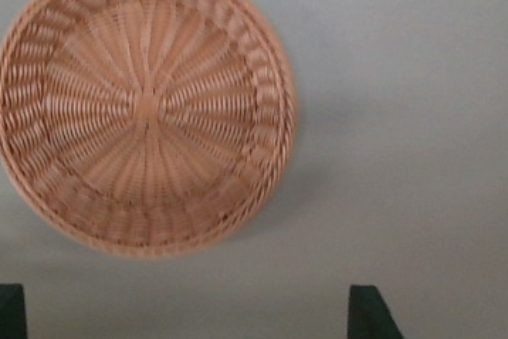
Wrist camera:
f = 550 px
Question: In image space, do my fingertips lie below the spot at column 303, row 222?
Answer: Yes.

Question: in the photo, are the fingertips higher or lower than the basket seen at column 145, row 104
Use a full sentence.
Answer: The fingertips are lower in the photo.

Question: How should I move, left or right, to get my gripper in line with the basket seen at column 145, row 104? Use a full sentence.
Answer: Relative to the end effector, the basket seen at column 145, row 104 falls on the left.

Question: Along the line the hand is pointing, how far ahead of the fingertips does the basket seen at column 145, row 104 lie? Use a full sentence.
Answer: The approach-axis offset between the TCP and the basket seen at column 145, row 104 is 40.7cm.

